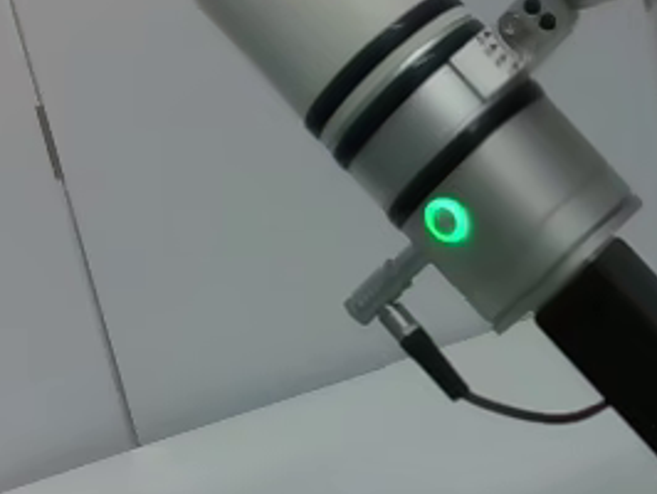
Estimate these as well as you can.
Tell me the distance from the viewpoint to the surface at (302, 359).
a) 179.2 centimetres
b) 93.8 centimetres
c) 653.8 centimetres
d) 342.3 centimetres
b
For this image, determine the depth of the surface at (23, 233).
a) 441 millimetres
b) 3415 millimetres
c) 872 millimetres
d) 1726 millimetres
c
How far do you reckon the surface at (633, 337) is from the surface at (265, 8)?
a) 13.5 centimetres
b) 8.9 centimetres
a
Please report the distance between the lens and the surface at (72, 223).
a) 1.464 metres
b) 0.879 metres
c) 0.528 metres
b
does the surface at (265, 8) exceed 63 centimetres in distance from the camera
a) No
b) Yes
a
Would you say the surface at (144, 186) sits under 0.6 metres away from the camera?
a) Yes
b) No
b
